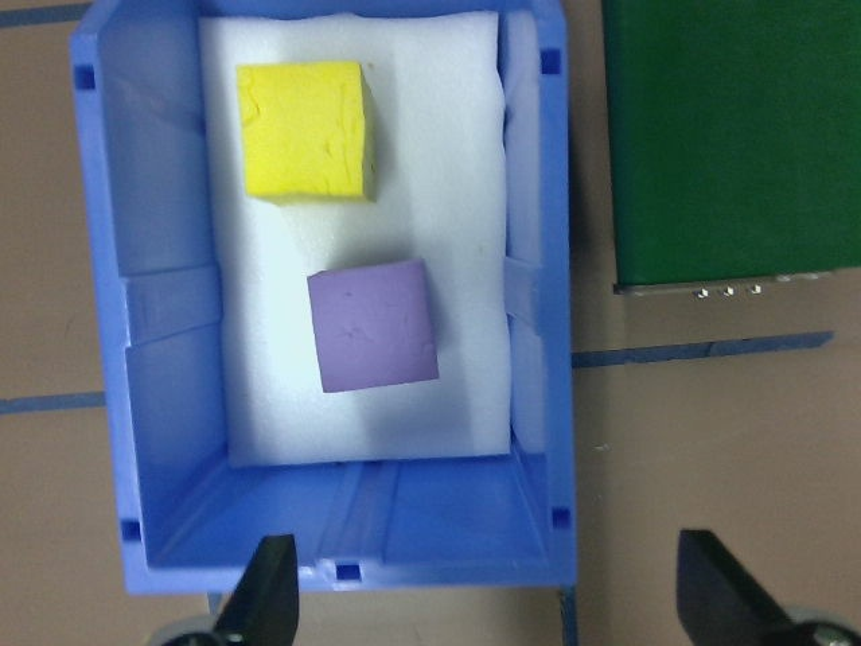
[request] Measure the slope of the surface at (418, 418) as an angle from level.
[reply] 1°.
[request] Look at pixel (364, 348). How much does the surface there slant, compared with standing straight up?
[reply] 87°.
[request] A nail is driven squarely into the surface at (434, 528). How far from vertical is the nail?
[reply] 88°.
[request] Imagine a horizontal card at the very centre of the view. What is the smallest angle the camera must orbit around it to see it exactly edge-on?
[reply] 83°.
